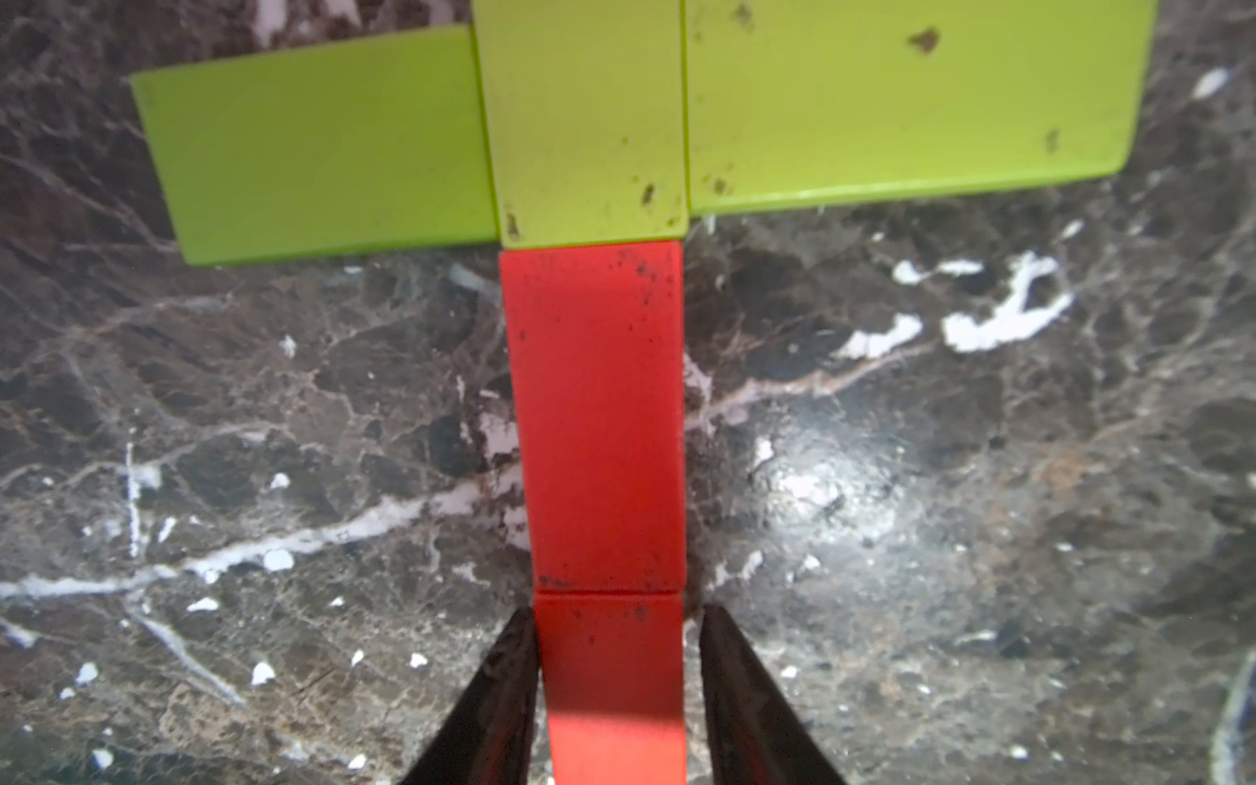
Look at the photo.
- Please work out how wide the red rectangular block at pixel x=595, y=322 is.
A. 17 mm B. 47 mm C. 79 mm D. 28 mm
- D.
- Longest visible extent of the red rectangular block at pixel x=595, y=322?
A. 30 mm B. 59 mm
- B.
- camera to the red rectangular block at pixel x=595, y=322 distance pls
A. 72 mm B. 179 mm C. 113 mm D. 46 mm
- A.
